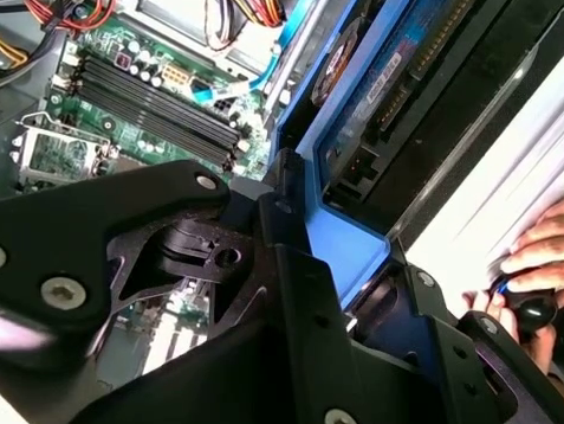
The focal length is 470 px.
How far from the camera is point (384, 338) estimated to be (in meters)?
0.118

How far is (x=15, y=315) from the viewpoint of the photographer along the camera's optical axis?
0.202 ft

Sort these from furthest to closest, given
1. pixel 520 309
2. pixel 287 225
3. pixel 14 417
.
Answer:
1. pixel 520 309
2. pixel 287 225
3. pixel 14 417

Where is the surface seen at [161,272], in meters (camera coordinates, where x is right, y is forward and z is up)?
(-0.027, 0.105, -0.014)

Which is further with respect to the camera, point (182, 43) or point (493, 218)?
point (493, 218)

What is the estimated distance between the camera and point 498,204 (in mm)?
437

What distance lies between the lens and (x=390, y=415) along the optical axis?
0.257 ft

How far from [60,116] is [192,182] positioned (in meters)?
0.324

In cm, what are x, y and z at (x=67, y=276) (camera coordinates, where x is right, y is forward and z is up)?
(-3.2, 7.0, -1.0)

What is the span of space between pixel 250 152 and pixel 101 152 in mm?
125

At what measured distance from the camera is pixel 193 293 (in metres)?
0.468

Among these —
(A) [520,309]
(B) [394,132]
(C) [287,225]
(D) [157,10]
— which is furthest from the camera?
(A) [520,309]

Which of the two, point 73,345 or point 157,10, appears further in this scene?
point 157,10

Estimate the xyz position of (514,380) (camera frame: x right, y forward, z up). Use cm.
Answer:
(5.3, 10.3, -3.8)

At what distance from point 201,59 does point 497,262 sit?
0.341m

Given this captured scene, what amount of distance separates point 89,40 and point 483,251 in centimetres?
39.9

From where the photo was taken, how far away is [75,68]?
0.353 metres

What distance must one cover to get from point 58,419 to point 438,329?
2.89 inches

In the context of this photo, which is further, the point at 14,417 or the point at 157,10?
the point at 157,10

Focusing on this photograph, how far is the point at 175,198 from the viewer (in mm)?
99

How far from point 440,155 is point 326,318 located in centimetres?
7.2

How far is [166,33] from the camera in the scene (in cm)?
36.2

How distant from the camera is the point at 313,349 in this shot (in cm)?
7.6
